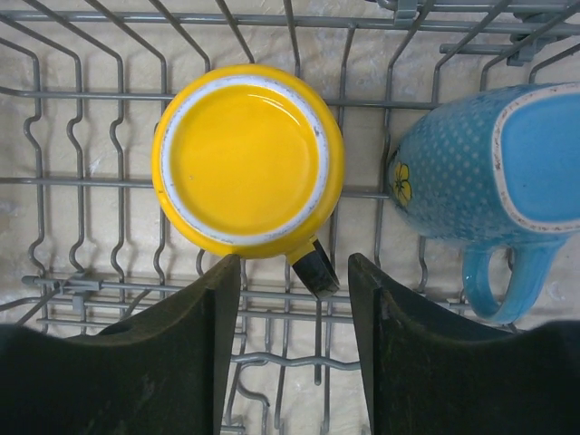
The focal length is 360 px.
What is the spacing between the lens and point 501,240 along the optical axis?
0.143 meters

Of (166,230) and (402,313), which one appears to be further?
(166,230)

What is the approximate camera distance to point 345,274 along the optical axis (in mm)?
240

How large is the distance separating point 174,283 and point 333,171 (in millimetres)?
157

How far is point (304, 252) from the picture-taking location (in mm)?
157

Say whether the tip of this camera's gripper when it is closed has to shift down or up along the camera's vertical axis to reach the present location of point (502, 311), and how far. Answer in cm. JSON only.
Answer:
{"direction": "down", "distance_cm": 2.6}

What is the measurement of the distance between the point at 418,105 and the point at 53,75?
9.48 inches

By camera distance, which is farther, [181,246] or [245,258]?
[181,246]

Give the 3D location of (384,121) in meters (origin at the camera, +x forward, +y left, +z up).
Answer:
(0.226, -0.056, 0.064)

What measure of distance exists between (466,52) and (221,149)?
0.164m

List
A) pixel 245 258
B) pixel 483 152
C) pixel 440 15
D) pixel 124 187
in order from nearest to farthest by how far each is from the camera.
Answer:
pixel 483 152 < pixel 245 258 < pixel 440 15 < pixel 124 187

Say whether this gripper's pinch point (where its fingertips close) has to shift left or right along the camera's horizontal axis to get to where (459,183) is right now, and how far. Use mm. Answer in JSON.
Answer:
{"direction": "right", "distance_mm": 66}

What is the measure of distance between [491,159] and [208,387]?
0.381 feet

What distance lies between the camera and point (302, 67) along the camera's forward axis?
0.227 m

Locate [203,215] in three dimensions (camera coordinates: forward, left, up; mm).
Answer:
(148, 38, 3)

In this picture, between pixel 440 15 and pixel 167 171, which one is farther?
pixel 440 15

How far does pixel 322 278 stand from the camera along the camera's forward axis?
17.1 centimetres

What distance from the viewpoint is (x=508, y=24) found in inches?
6.81

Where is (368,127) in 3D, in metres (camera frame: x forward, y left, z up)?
(0.228, -0.046, 0.061)

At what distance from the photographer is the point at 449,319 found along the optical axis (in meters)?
0.079

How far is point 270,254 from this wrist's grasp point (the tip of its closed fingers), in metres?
0.010

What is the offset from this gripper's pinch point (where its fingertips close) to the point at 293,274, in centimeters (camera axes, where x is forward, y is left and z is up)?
(9.2, 0.1, -1.9)

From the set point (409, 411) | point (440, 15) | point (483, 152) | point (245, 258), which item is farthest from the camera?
point (440, 15)

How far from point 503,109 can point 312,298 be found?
0.524 ft

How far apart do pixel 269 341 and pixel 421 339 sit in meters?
0.201

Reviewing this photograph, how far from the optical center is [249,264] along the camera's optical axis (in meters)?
0.243

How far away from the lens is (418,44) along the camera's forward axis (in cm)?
22.0
